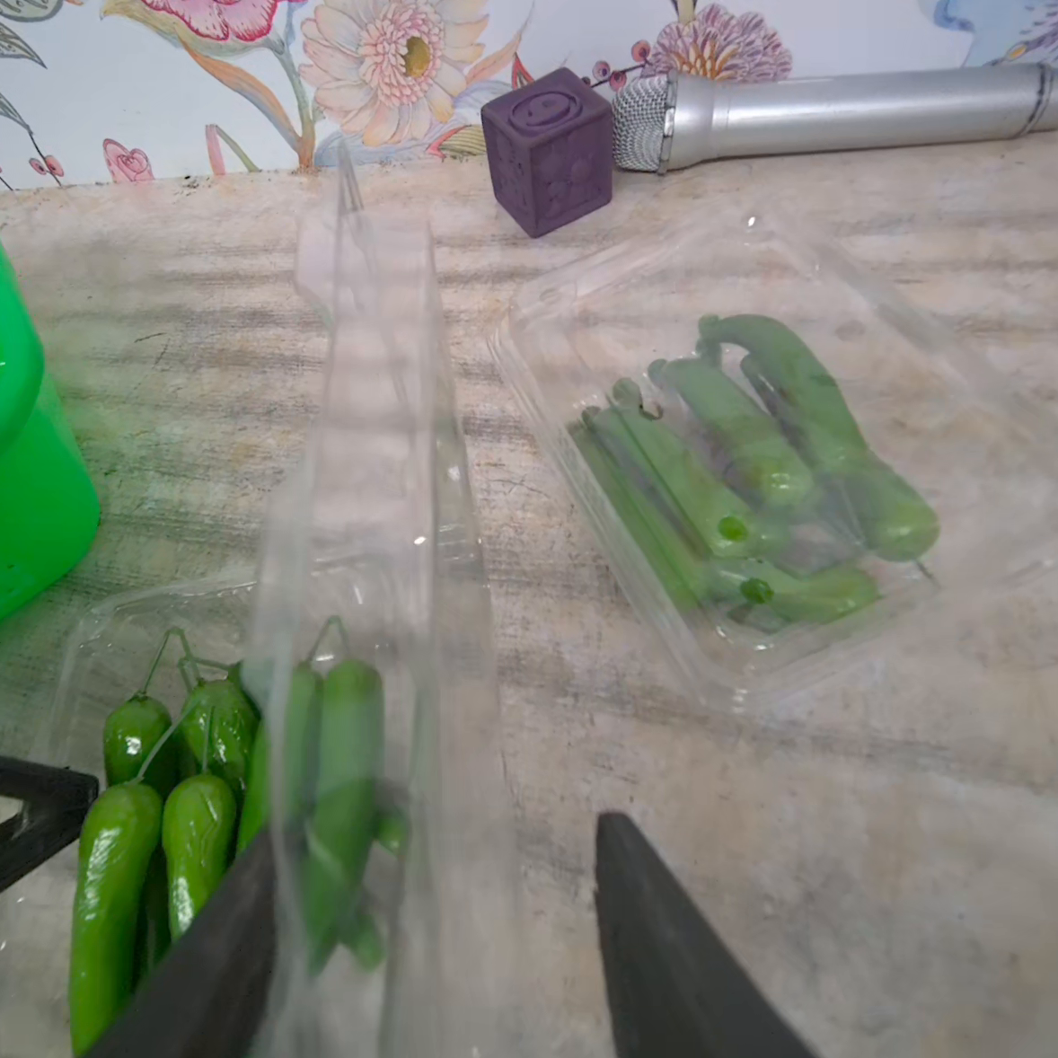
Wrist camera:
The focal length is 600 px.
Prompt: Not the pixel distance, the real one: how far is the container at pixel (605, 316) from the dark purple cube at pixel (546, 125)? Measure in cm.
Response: 10.8 cm

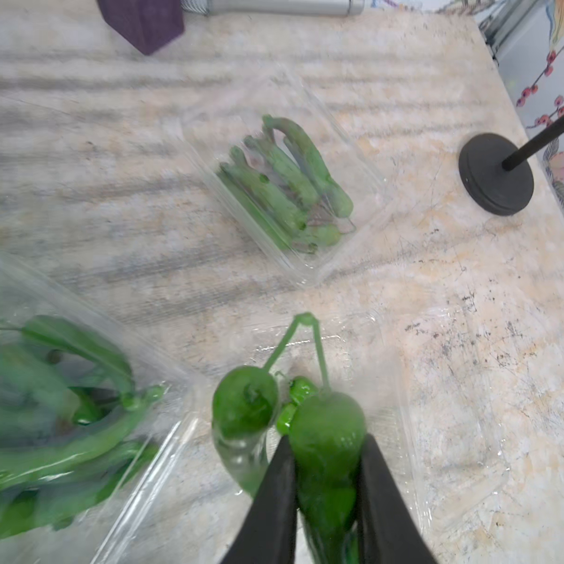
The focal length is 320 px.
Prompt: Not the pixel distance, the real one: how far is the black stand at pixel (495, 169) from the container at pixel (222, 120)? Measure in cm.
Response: 33.9 cm

